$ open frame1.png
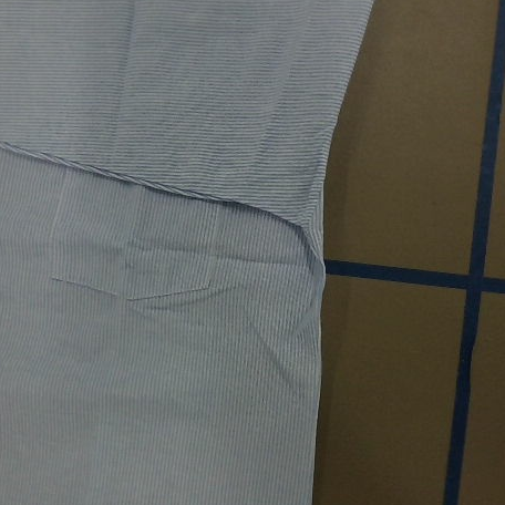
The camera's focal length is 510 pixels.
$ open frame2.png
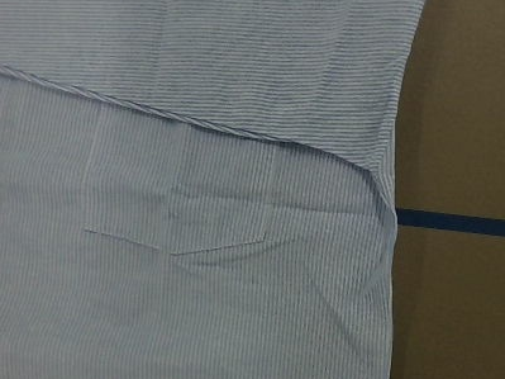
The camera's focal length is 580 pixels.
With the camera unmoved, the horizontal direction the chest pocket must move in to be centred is right.
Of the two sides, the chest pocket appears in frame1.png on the left.
